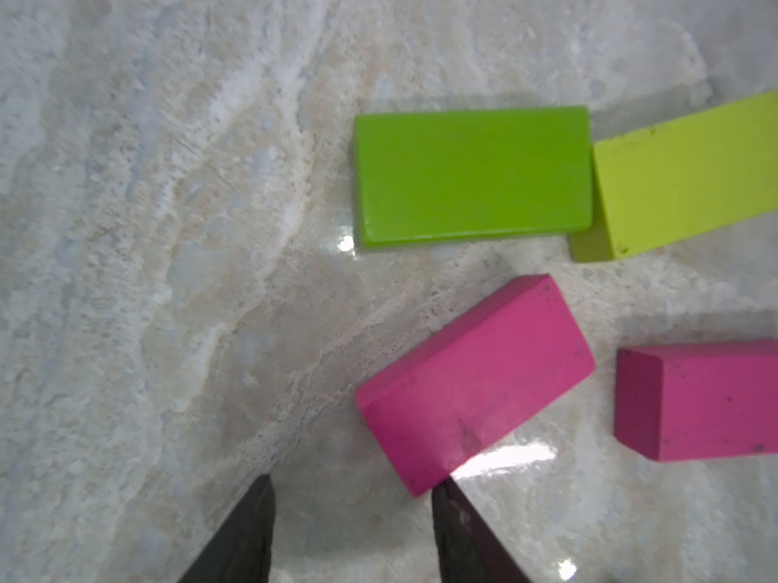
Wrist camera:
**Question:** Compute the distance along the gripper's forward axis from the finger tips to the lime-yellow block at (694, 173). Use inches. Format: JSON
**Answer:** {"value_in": 1}

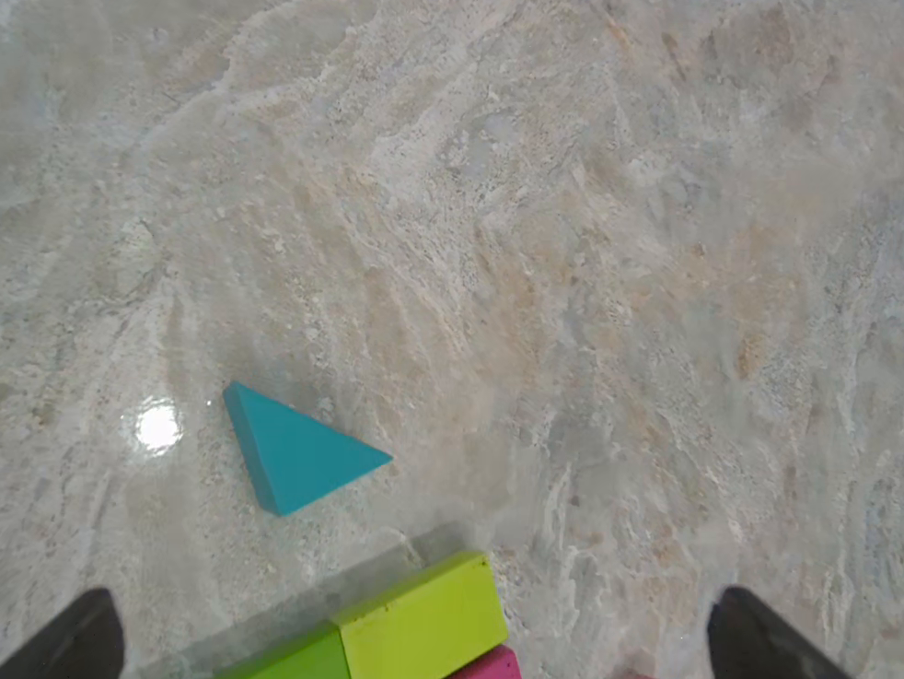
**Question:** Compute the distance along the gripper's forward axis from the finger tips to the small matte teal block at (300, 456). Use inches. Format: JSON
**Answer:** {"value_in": 4}

